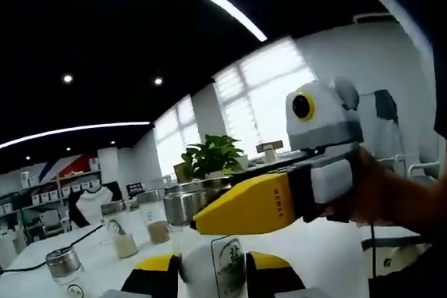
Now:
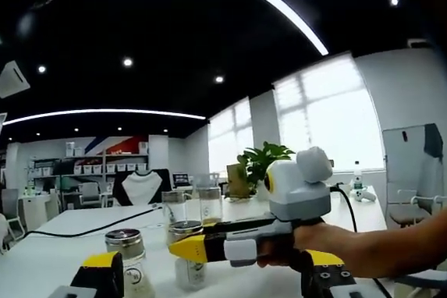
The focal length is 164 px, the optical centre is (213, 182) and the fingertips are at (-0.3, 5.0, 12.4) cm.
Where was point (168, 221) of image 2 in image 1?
[114, 234]
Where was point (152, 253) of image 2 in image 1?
[104, 269]
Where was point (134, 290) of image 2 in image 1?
out of view
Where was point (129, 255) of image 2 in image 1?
[68, 271]
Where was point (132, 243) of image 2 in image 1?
[67, 259]
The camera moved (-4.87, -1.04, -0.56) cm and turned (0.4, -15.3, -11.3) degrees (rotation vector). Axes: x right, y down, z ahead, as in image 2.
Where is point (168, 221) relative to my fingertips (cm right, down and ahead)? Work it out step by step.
Same point in image 1: (114, 234)
Lens distortion: too large to triangulate
Estimated depth ≈ 33.5 cm
Right of the camera ≈ -9.7 cm
Down from the camera ≈ 8.4 cm
From the fingertips = (right, down, depth) - fingertips = (-9.7, 8.4, 33.5) - (-0.3, 5.0, 12.4) = (-9.4, 3.4, 21.1) cm
If I closed now, would that point be between the fingertips? no
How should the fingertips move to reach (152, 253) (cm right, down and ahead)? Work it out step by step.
Same point in image 1: (104, 269)
Lens distortion: too large to triangulate
Estimated depth ≈ 29.4 cm
Right of the camera ≈ -12.4 cm
Down from the camera ≈ 14.6 cm
From the fingertips = (right, down, depth) - fingertips = (-12.4, 14.6, 29.4) - (-0.3, 5.0, 12.4) = (-12.1, 9.6, 17.0) cm
If I closed now, would that point be between the fingertips? no
